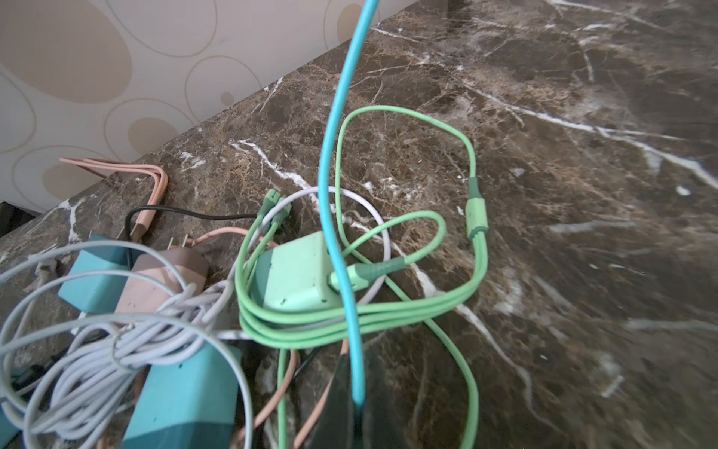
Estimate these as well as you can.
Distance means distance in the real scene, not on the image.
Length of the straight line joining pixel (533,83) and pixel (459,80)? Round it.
6 cm
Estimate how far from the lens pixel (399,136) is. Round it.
22 cm
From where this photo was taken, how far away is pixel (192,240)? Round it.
20 cm
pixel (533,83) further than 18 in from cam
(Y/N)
N
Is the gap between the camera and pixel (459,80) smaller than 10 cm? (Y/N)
N
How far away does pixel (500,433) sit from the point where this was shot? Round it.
11 cm
